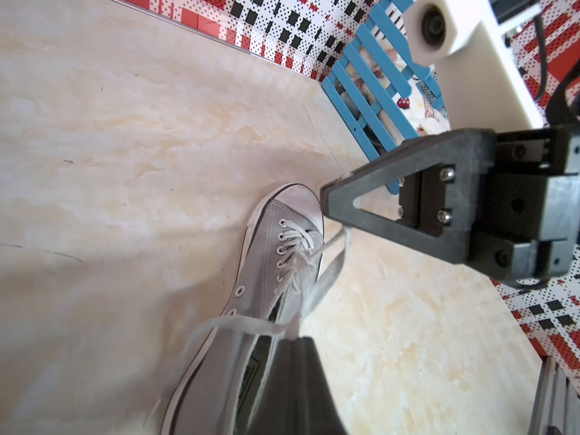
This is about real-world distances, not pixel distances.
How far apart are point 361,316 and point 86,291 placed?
26.5 centimetres

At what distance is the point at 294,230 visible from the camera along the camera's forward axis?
0.765ft

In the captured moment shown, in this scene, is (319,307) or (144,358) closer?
(144,358)

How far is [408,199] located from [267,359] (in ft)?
0.41

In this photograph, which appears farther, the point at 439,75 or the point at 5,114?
the point at 5,114

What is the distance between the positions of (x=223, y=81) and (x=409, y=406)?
46.2cm

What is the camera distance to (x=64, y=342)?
0.15 meters

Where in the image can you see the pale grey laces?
(293,240)

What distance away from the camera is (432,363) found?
1.049 feet

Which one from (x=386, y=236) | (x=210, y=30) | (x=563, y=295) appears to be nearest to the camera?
(x=386, y=236)

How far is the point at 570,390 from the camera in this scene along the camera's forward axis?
0.50m

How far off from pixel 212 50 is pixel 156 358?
16.32 inches

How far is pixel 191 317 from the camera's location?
196 mm

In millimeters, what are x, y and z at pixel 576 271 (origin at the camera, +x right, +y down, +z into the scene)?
(595, 105, 499)

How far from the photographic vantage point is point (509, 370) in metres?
0.42

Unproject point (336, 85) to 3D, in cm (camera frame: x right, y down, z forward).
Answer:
(10.7, -27.8, 54.8)

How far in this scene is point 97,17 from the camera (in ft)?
0.96

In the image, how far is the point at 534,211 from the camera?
0.349 feet
